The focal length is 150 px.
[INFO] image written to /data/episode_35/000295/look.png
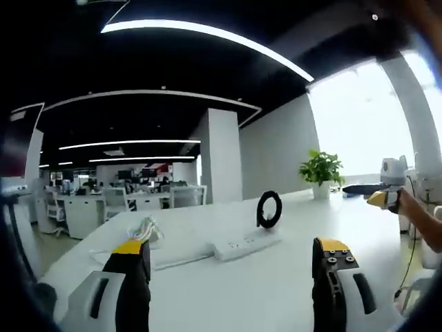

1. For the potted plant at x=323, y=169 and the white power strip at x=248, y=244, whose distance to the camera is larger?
The potted plant
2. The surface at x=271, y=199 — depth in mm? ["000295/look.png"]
1098 mm
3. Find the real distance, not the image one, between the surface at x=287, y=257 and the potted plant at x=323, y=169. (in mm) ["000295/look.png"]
820 mm
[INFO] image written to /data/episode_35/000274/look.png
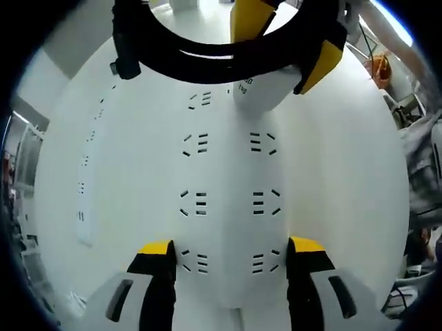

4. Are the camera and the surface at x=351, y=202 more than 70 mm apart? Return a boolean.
True
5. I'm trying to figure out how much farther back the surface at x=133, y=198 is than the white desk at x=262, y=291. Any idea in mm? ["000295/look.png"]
1815 mm
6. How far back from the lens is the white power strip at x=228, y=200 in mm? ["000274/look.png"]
93 mm
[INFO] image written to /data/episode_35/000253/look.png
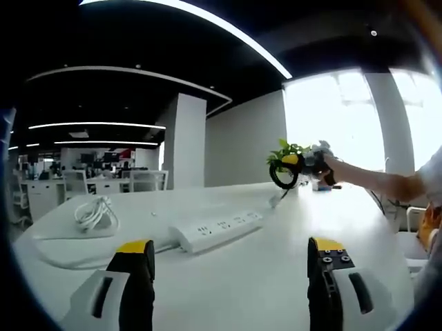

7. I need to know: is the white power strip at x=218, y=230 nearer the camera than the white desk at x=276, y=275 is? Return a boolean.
False
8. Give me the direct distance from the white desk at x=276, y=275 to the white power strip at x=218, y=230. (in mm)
135 mm
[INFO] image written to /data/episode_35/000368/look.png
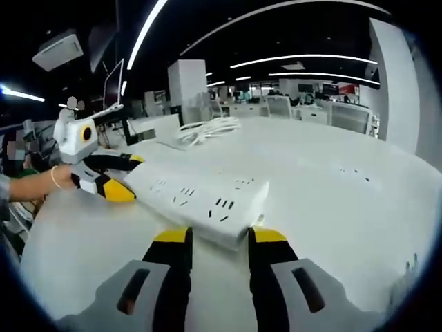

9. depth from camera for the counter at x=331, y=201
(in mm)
148 mm
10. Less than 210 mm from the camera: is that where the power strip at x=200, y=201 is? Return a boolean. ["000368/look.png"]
True
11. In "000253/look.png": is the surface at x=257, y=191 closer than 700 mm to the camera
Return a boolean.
False
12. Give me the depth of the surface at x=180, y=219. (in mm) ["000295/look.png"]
674 mm
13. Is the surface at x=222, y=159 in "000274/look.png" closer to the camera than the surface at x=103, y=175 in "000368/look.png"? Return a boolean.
True
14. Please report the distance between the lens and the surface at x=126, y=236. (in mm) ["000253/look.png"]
228 mm
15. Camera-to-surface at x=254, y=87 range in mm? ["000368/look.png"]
4734 mm
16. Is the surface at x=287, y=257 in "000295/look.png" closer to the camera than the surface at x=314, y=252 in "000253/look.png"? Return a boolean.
False
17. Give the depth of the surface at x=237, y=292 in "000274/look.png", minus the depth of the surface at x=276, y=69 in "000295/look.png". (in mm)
-1938 mm
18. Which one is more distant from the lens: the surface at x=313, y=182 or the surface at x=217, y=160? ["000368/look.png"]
The surface at x=217, y=160
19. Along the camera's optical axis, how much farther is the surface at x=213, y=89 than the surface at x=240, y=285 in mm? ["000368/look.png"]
4758 mm
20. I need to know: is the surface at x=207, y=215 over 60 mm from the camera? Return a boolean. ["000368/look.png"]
True
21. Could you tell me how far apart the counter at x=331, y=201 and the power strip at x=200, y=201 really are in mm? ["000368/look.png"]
168 mm
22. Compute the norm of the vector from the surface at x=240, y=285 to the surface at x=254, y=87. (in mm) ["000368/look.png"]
5647 mm
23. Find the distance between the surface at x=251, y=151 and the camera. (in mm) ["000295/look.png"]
3845 mm
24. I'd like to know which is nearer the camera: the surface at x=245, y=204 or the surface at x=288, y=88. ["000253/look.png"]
The surface at x=245, y=204
